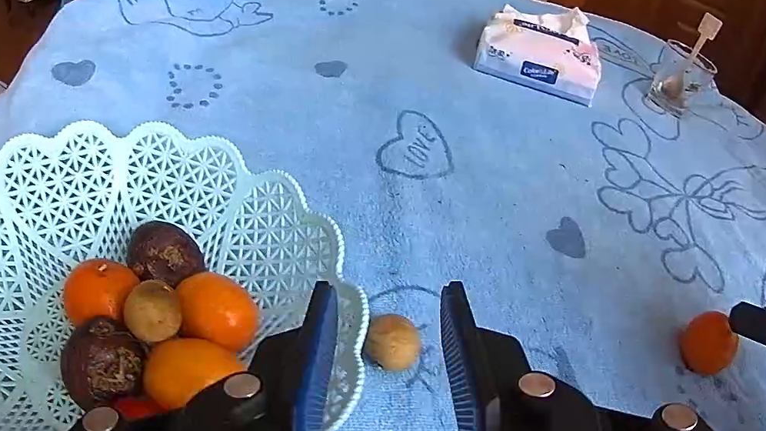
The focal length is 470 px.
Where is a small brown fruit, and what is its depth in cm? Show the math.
Pixel: (392, 342)
Endpoints: (387, 371), (401, 315)
Size in the image = √((401 - 387)² + (371 - 315)²) = 58 px
Physical size ≈ 2.7 cm
Depth = focal length × physical size / size in the image = 470 × 2.7 / 58 = 21.9 cm
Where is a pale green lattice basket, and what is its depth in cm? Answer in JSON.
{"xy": [6, 214], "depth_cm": 18.7}
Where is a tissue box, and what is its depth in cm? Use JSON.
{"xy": [537, 56], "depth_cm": 44.0}
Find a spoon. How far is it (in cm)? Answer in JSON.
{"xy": [681, 75], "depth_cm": 46.6}
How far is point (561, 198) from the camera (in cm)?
33.8
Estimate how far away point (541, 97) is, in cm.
44.7
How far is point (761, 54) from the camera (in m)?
1.133
